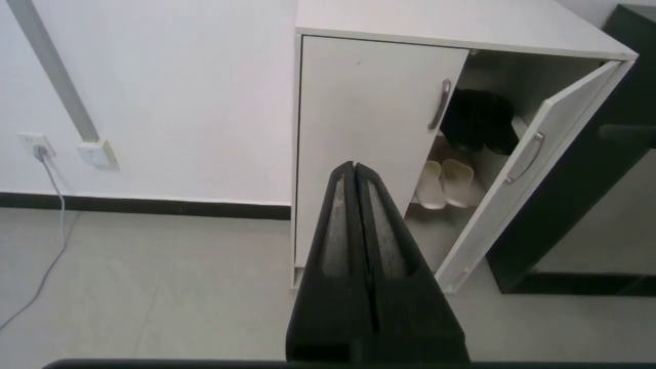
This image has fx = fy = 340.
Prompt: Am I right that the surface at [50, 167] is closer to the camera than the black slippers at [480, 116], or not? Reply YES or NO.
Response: NO

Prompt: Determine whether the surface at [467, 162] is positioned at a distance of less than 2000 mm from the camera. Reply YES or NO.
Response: YES

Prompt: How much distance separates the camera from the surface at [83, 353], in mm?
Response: 858 mm

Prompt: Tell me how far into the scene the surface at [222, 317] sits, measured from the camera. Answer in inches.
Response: 40.7 in

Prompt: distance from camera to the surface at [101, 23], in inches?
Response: 30.7 in

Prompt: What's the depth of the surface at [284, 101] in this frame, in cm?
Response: 93.0 cm

